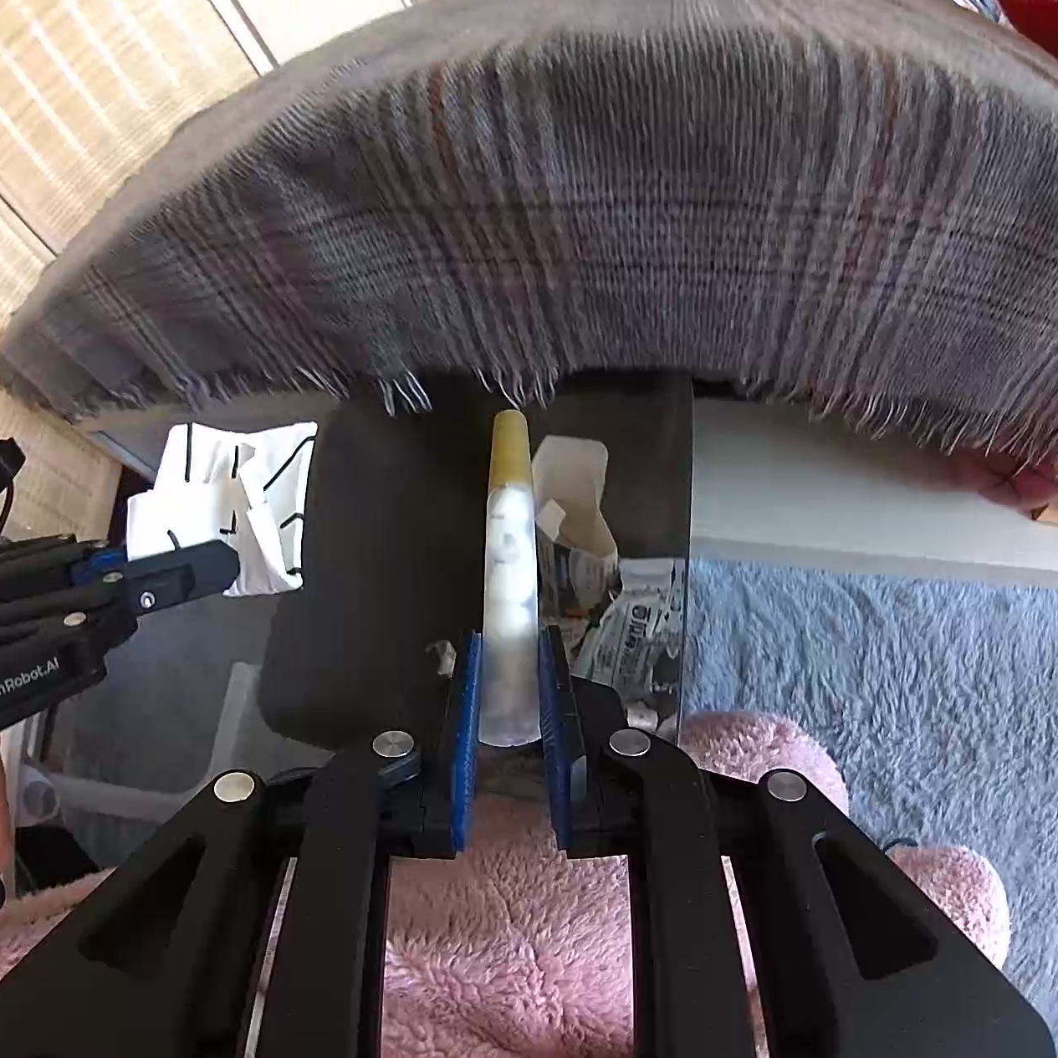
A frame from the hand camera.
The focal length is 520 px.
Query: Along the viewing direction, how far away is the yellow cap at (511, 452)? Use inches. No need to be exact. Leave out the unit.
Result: 6
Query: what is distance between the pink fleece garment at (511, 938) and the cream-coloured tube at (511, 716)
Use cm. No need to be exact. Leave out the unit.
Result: 14
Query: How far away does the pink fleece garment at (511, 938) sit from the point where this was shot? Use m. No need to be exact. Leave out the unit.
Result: 0.17
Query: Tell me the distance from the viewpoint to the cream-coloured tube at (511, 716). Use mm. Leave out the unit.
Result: 116
